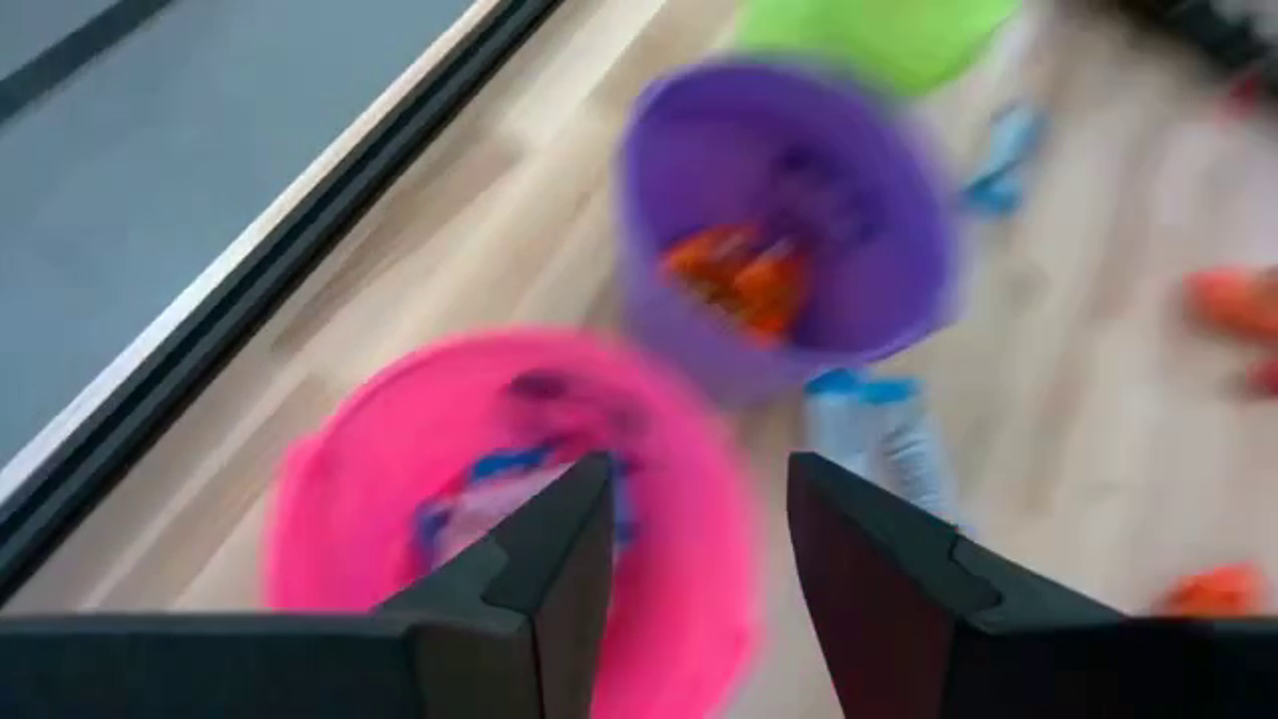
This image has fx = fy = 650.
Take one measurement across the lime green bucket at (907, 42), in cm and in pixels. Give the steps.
Actual size ~ 12.6 cm
Edge pixels: (741, 47), (981, 47)
Size in the image = 981 - 741 = 240 px
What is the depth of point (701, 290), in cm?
32.2
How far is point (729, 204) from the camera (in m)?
0.35
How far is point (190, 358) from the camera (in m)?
0.29
